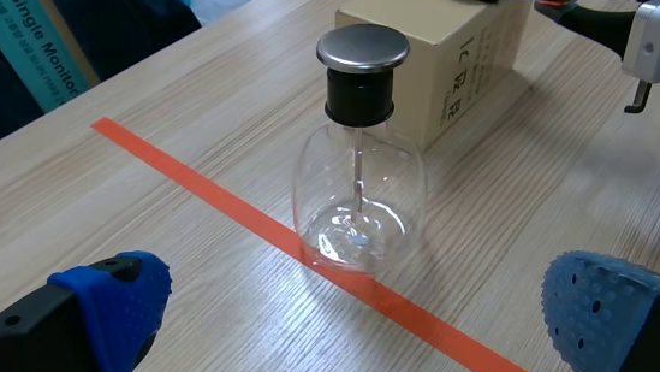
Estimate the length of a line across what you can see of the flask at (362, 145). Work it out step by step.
Real size ≈ 15.9 cm
Edge pixels: (353, 269), (372, 25)
Apparent size = √((372 − 353)² + (269 − 25)²) = 245 px
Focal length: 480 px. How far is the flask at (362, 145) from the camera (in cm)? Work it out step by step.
Depth = focal length × real size / apparent size = 480 × 15.9 / 245 = 31.2 cm
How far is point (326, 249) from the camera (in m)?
0.333
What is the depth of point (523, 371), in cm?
29.1
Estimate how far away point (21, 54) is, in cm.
51.7
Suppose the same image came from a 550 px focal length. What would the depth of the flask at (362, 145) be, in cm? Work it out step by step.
Depth = focal length × real size / apparent size = 550 × 15.9 / 245 = 35.7 cm
